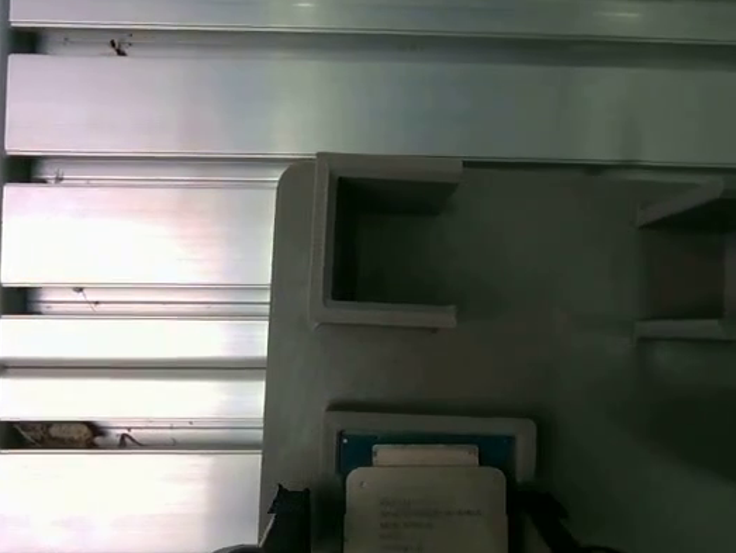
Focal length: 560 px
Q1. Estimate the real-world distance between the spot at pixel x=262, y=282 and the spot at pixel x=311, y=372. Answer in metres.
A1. Looks like 0.031 m.

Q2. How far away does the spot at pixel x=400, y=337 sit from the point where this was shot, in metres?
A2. Approximately 0.162 m.

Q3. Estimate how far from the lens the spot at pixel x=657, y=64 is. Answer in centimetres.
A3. The spot at pixel x=657, y=64 sits about 17.7 cm away.

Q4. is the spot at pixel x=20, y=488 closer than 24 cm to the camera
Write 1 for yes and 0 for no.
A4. 1

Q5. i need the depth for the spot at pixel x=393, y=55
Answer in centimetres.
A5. It's roughly 17.6 cm from the lens.

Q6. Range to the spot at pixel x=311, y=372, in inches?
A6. Roughly 6.3 in from the viewpoint.

